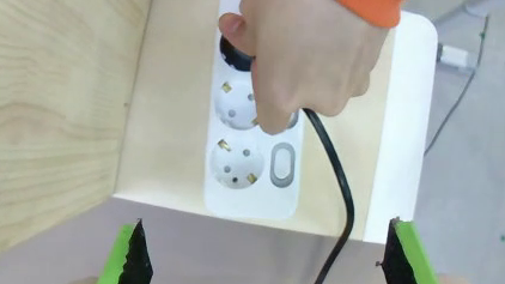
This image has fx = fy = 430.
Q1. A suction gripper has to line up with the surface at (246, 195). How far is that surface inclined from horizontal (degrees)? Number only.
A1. 9

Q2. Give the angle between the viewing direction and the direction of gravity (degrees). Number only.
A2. 2

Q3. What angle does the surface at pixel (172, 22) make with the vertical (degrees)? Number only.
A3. 89

